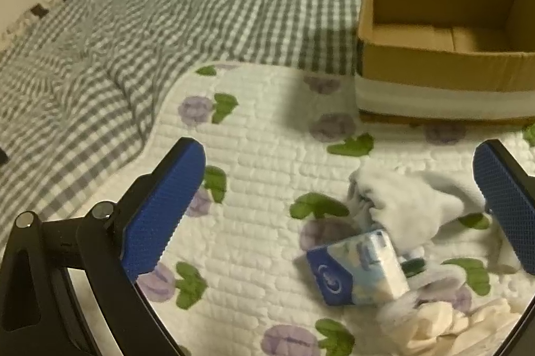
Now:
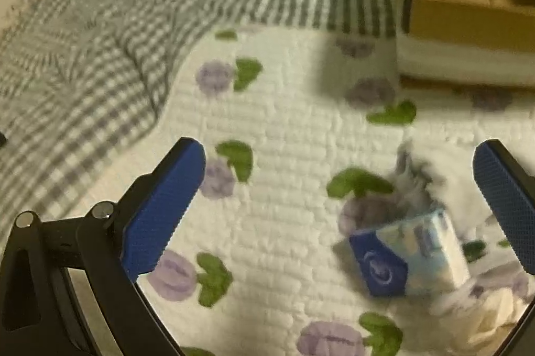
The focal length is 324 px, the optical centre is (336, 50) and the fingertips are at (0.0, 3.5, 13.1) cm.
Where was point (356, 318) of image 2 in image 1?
[313, 323]
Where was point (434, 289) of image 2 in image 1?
[375, 299]
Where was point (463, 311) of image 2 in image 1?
[401, 320]
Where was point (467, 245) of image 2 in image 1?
[407, 262]
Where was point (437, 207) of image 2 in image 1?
[377, 228]
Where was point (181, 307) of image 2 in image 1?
[160, 308]
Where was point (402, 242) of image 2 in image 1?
[347, 257]
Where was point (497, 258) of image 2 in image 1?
[433, 274]
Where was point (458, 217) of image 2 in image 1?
[396, 237]
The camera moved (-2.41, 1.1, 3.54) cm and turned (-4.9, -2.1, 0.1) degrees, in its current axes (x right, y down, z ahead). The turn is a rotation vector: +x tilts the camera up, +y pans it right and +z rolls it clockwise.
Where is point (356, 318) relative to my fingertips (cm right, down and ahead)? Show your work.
In image 1: (313, 323)
Lens distortion: too large to triangulate
Depth: about 16.2 cm
Right of the camera: about 1.3 cm
Down from the camera: about 18.1 cm
From the fingertips = (right, down, depth) - fingertips = (1.3, 18.1, 16.2) - (0.0, 3.5, 13.1) = (1.3, 14.6, 3.1) cm
Between the fingers? no
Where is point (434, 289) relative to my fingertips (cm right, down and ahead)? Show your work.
In image 1: (375, 299)
Lens distortion: too large to triangulate
Depth: about 14.7 cm
Right of the camera: about 5.8 cm
Down from the camera: about 14.3 cm
From the fingertips = (right, down, depth) - fingertips = (5.8, 14.3, 14.7) - (0.0, 3.5, 13.1) = (5.8, 10.8, 1.6) cm
Between the fingers? no
